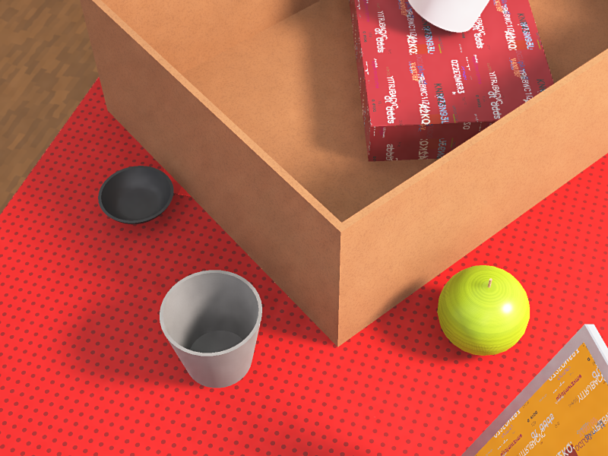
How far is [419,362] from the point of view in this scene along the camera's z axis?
0.843 m

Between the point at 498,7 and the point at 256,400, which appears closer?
the point at 256,400

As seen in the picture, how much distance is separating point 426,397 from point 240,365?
0.545 ft

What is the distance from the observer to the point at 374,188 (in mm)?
969

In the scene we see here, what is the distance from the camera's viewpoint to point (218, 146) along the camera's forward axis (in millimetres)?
834

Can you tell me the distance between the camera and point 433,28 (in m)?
1.042

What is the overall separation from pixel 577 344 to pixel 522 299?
0.594ft

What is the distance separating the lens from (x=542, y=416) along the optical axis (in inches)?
25.81

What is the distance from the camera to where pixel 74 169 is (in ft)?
3.264

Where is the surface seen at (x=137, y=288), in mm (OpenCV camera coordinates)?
(-160, 58, 898)

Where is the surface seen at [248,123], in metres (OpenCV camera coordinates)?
(-0.062, -0.115, 1.030)

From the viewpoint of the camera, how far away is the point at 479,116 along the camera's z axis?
0.955 metres

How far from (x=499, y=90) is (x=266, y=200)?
316 mm

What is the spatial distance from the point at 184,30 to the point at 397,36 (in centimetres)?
23.7

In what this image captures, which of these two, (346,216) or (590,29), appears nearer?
(346,216)

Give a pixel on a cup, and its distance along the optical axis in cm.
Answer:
(213,325), 85.7 cm

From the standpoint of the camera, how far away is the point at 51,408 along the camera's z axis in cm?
82.0

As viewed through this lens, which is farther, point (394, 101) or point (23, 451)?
point (394, 101)
